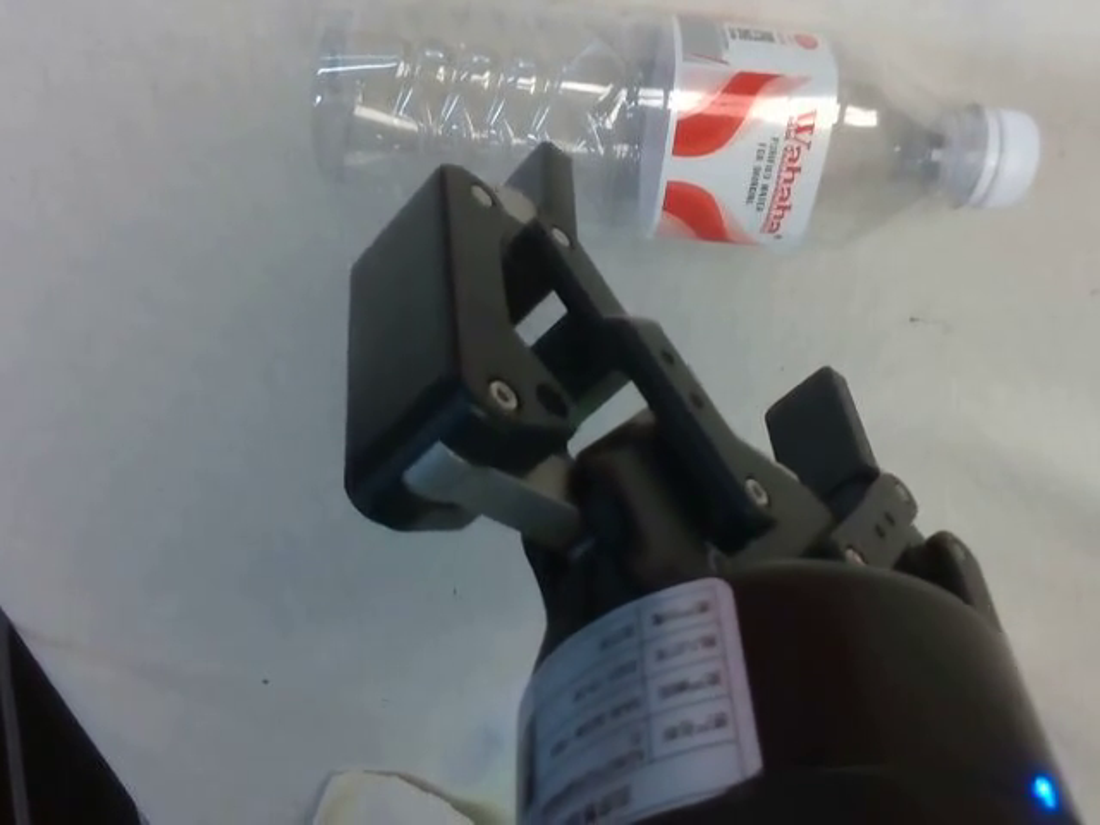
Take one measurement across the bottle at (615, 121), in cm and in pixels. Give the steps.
Physical span ≈ 22.4 cm
Edge pixels: (315, 96), (1038, 157)
Apparent span = √((1038 − 315)² + (157 − 96)²) = 726 px
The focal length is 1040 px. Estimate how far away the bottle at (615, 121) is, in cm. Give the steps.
Depth = focal length × physical span / apparent span = 1040 × 22.4 / 726 = 32.1 cm
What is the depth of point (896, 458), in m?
0.47
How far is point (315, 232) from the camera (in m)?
0.40
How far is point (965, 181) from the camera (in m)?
0.34
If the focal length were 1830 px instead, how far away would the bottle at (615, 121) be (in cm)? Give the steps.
Depth = focal length × physical span / apparent span = 1830 × 22.4 / 726 = 56.5 cm
